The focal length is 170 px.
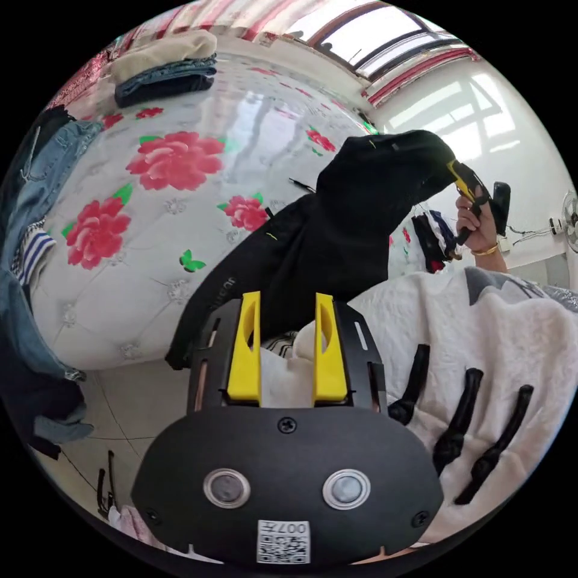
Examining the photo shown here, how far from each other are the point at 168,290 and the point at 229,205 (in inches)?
6.00

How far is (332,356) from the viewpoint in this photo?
0.076 m

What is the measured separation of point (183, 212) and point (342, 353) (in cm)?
25.5

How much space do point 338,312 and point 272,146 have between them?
41.8 cm

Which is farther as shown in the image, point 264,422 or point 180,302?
point 180,302

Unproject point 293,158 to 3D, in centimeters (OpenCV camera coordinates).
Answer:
(0.5, -32.7, 32.8)

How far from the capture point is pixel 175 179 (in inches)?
7.44

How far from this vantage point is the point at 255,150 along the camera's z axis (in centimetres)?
27.6

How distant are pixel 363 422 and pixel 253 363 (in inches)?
2.01

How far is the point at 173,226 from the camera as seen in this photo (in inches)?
7.23

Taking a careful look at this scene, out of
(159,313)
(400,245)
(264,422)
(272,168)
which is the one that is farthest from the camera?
(400,245)

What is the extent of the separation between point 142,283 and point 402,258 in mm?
683

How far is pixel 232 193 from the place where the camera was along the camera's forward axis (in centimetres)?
23.4

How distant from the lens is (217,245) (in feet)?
0.685

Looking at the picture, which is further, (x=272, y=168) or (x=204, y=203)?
(x=272, y=168)

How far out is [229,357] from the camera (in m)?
0.072

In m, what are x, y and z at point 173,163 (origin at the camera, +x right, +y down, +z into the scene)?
(-0.196, -0.218, 0.188)

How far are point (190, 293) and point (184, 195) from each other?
0.149 metres

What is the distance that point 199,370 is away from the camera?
0.066 meters

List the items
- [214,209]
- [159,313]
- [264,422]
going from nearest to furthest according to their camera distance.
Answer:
1. [264,422]
2. [159,313]
3. [214,209]

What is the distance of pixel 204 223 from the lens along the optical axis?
0.205 metres

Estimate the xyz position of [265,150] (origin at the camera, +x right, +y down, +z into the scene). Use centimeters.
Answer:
(-5.7, -31.5, 29.0)

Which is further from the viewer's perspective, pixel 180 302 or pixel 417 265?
pixel 417 265
